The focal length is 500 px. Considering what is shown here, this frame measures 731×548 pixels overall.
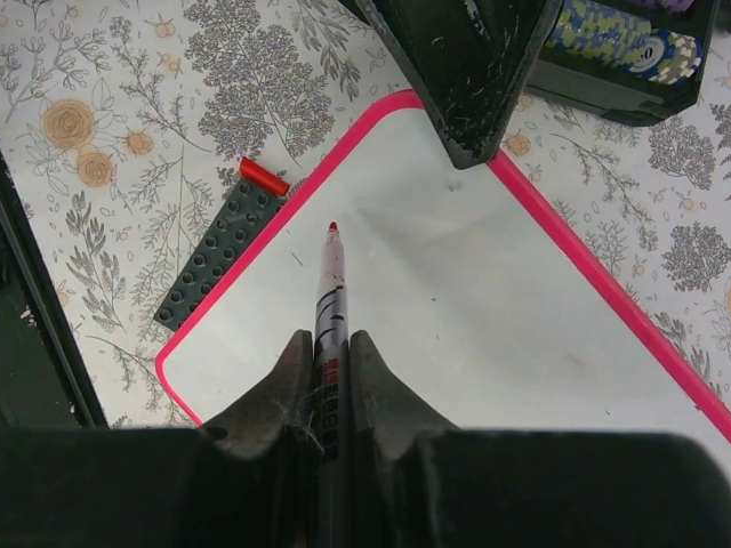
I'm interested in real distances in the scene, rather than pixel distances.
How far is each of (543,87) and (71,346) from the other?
0.419 meters

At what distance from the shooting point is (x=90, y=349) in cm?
36.2

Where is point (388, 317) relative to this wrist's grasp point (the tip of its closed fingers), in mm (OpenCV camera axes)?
(21, 0, 82)

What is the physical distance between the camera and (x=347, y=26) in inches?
15.86

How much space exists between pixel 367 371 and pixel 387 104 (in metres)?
0.109

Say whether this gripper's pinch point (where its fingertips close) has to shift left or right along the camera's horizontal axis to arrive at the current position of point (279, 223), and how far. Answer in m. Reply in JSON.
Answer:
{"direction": "left", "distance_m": 0.031}

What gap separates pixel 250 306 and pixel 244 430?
187 millimetres

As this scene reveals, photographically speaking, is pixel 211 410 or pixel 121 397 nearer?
pixel 211 410

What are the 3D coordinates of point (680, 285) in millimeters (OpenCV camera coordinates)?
(263, 10, 428)

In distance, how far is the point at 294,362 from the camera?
0.360 ft

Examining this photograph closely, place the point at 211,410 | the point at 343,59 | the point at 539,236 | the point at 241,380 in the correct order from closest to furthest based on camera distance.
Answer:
the point at 539,236, the point at 241,380, the point at 211,410, the point at 343,59

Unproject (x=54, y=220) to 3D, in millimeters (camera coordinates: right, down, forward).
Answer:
(-240, -41, 364)

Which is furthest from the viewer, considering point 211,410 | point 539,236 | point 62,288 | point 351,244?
point 62,288

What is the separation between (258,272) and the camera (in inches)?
9.47

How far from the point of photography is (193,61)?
1.262 ft

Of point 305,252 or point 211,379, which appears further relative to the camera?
point 211,379

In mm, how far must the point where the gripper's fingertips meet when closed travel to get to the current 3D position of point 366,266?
78

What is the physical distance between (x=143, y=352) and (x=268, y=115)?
20.9 centimetres

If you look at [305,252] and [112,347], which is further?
[112,347]

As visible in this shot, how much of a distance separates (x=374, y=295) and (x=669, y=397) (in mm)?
121

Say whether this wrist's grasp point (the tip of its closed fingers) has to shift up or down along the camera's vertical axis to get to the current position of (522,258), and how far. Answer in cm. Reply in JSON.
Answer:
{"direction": "up", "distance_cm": 2.6}

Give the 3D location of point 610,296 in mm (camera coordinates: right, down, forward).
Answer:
(85, 8, 176)

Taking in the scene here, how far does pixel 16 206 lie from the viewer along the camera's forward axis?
1.190 feet

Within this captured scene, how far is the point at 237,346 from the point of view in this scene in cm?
27.4

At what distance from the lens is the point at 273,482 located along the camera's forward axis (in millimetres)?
43

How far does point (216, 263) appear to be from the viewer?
368 millimetres

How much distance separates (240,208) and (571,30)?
0.891 ft
